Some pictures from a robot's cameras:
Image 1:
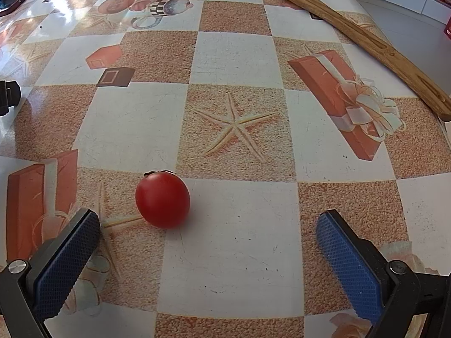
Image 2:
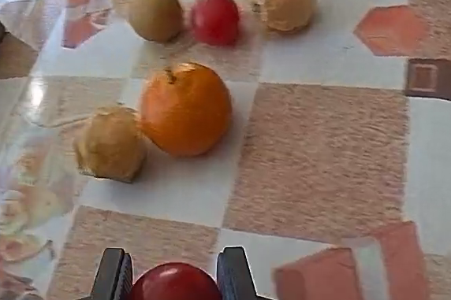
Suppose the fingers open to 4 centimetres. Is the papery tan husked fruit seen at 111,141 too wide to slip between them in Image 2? no
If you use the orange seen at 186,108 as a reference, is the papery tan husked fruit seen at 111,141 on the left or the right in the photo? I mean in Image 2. left
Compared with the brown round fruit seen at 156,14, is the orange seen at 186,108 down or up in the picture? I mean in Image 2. down
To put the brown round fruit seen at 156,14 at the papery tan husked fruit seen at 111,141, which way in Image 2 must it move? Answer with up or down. down
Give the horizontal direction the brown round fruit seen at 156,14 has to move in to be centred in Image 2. right
